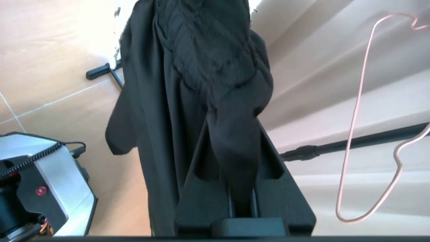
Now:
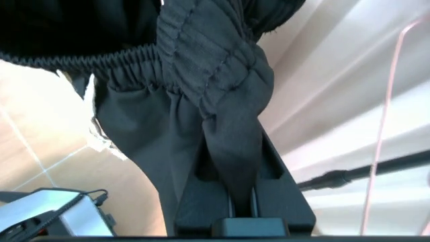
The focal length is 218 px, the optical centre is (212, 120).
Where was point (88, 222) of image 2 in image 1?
[64, 173]
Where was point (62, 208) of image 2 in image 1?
[37, 154]
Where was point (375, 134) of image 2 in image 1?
[344, 123]
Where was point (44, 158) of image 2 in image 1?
[15, 105]
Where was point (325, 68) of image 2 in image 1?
[314, 57]
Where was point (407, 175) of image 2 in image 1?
[362, 162]
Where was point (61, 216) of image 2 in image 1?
[36, 162]
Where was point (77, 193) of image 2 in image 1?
[54, 142]
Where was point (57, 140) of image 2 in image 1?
[32, 87]
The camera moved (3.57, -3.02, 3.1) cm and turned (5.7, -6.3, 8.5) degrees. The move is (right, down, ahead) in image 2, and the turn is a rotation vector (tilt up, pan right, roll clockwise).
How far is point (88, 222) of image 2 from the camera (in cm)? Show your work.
Match in image 1: (64, 173)
Lens distortion: small
With the camera's turn undone = (64, 173) rotated by (-5.7, 6.3, -8.5) degrees = (103, 212)
Disparity in x = 103 − 88 = 15 px
Pixels from centre = 103 − 212 = -109 px
Depth = (focal length × move right − pixels from centre × move ahead) / disparity = (218 × 3.57 − (-109) × 3.1) / 15 = (778.26 − (-337.9)) / 15 = 1116.16 / 15 = 74.4 cm
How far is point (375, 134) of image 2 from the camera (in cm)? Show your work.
Match in image 1: (344, 123)
Lens distortion: small
With the camera's turn undone = (344, 123) rotated by (-5.7, 6.3, -8.5) degrees = (380, 123)
Disparity in y = 123 − 134 = -11 px
Pixels from centre = 123 − 120 = 3 px
Depth = (focal length × move down − pixels from centre × move ahead) / disparity = (218 × (-3.02) − 3 × 3.1) / (-11) = (-658.36 − 9.3) / (-11) = -667.66 / (-11) = 60.7 cm
